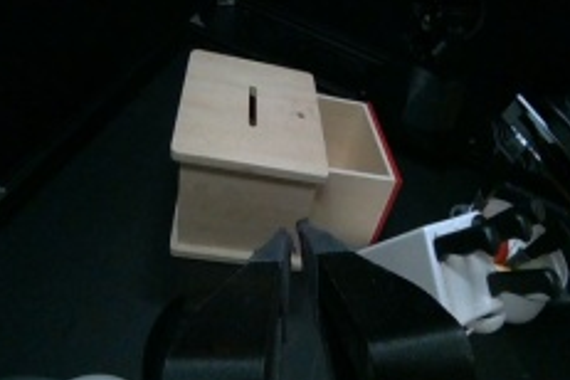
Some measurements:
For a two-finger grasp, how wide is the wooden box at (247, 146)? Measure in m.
0.133 metres
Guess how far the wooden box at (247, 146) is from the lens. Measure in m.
0.341 metres
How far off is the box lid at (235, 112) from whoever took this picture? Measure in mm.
366 millimetres
